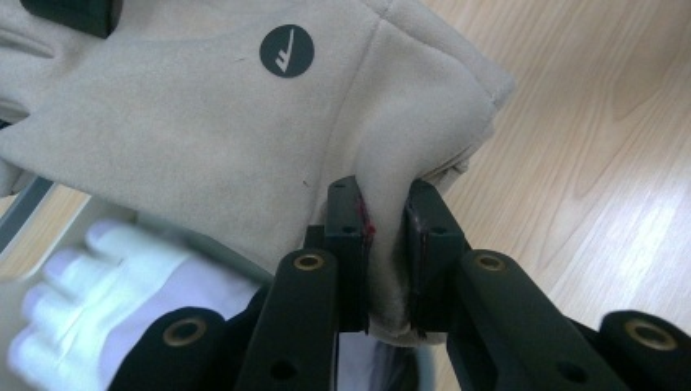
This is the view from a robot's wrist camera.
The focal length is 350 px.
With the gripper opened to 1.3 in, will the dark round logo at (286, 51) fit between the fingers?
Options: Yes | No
Yes

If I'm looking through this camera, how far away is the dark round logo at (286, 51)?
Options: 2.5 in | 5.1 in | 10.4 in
5.1 in

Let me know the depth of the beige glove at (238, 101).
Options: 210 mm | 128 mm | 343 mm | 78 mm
128 mm

